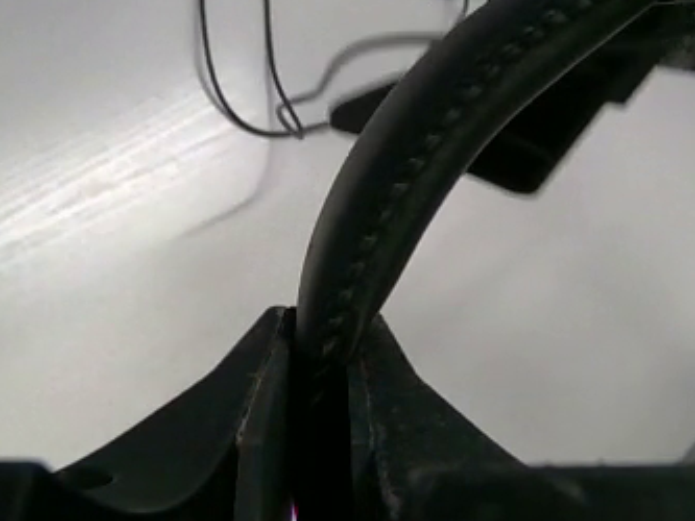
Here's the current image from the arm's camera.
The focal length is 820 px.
Is it the spot at (13, 434) or the spot at (282, 317) that's farther from the camera?
[A] the spot at (13, 434)
[B] the spot at (282, 317)
[A]
The spot at (180, 259) vs the spot at (679, 299), which is nearer the lens?
[A] the spot at (679, 299)
[B] the spot at (180, 259)
[B]
what's the gap in depth from the spot at (103, 453) to the spot at (591, 430)
[A] 510 millimetres
[B] 293 millimetres
[C] 168 millimetres
[D] 97 millimetres
[A]
what depth is the spot at (21, 184) at
[A] 835 millimetres
[B] 463 millimetres
[B]
